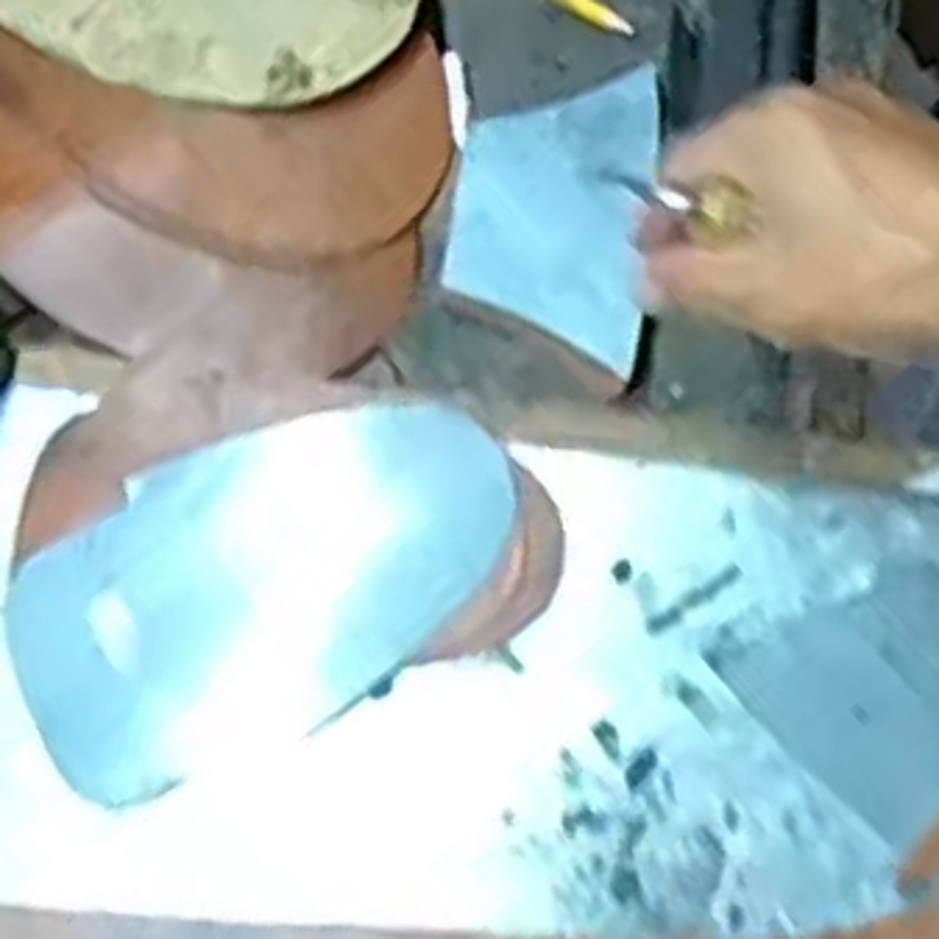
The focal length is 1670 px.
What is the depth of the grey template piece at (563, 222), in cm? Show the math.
Edge pixels: (651, 63), (621, 384)
Physical size ≈ 11.8 cm
Size in pixels = √((651 - 621)² + (384 - 63)²) = 322 px
Depth = focal length · physical size / size in pixels = 1670 · 11.8 / 322 = 61.2 cm
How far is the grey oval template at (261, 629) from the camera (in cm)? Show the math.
Edge pixels: (19, 689), (519, 487)
Physical size ≈ 17.2 cm
Size in pixels = √((519 - 19)² + (689 - 487)²) = 539 px
Depth = focal length · physical size / size in pixels = 1670 · 17.2 / 539 = 53.3 cm
